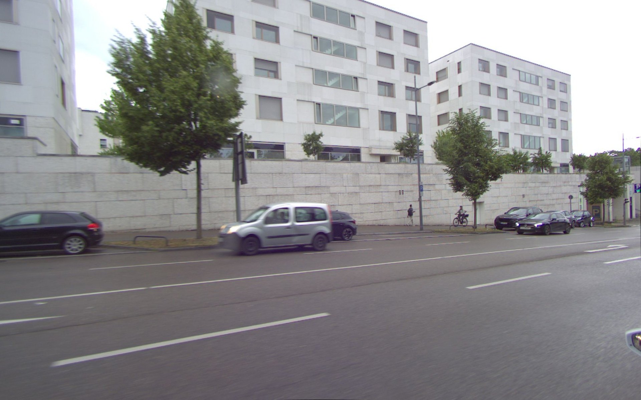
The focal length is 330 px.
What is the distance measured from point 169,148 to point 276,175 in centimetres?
971

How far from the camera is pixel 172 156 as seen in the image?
41.1 ft

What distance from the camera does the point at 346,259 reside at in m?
9.84

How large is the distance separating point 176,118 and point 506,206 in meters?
35.6

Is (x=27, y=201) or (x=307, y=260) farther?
(x=27, y=201)

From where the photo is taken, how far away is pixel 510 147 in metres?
45.7

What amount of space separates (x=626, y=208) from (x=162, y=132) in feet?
233

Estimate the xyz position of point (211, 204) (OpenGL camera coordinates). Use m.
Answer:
(-6.91, -0.11, -20.34)

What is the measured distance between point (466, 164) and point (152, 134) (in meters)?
19.0

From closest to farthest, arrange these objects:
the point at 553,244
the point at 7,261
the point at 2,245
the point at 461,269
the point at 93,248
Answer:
the point at 461,269 → the point at 7,261 → the point at 2,245 → the point at 93,248 → the point at 553,244

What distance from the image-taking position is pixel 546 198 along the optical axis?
41089 mm

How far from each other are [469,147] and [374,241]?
12.0 m

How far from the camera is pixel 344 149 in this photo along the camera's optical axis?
31512mm

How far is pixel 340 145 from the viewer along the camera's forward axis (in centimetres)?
3111

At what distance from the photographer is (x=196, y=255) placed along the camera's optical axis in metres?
10.6

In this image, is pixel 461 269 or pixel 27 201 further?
pixel 27 201

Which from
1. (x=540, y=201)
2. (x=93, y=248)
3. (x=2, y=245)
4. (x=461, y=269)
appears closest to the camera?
(x=461, y=269)

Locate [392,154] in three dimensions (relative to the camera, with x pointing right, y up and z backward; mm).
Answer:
(6100, 4031, -28863)

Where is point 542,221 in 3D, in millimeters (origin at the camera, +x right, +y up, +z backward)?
(14027, -1196, -21001)

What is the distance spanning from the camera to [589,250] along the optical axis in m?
11.6

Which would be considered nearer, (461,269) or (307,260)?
(461,269)

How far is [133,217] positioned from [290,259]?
42.6ft

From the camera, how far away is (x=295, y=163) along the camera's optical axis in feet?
76.4
